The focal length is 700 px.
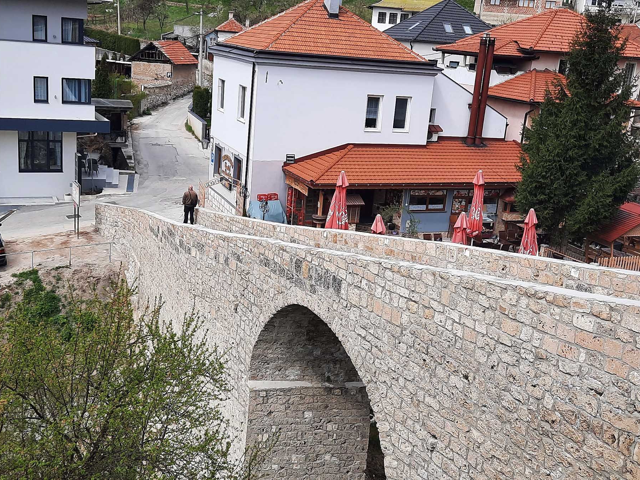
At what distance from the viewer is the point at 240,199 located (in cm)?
2087

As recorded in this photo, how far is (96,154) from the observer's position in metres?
32.4

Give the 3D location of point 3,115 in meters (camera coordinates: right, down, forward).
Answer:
(-11.71, -4.60, 25.75)

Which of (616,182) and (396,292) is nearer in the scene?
(396,292)

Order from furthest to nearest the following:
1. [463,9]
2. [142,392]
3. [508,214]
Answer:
1. [463,9]
2. [508,214]
3. [142,392]

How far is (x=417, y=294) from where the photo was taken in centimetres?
789

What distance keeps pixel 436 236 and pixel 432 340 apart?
43.0ft

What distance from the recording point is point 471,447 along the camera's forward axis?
7.38 meters

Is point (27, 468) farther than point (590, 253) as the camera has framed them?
No

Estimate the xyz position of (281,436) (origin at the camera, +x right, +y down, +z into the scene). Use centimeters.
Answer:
(-72, 360, 1288)

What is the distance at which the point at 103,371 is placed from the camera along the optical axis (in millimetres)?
9322

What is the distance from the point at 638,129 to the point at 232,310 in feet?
52.1

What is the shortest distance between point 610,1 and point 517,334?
15.4 m

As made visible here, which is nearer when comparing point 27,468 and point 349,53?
point 27,468

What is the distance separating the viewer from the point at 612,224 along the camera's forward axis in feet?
59.7

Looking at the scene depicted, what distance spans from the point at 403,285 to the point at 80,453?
4352 mm

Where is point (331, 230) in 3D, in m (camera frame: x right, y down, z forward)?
(0.21, -0.16, 12.26)

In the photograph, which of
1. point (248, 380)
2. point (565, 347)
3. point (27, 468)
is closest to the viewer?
point (565, 347)

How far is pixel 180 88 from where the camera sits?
51503mm

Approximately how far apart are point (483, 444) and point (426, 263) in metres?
3.96

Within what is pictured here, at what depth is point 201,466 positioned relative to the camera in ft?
38.4

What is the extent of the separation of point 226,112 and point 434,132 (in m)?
6.66

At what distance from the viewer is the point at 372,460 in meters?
16.1
